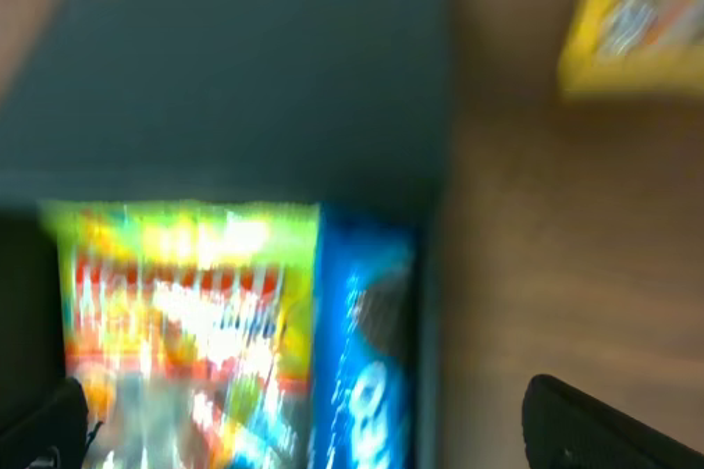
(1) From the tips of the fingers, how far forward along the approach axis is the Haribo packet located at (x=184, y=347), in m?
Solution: 0.111 m.
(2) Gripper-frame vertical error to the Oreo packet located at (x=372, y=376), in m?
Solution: Down 0.050 m.
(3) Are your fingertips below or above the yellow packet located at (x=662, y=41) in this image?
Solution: Below.
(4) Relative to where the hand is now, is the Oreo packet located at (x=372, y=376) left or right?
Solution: Right.
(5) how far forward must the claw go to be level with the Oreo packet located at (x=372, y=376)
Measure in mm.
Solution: 71 mm.
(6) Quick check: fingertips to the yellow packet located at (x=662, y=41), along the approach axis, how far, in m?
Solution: 0.131 m.
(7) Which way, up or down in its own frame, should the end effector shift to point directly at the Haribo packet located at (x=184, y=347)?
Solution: Down.
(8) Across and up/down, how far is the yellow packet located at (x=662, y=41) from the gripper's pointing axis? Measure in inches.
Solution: Right 5.9 in and up 2.8 in.
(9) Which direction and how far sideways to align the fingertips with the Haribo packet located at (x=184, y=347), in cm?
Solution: Left 5.7 cm.
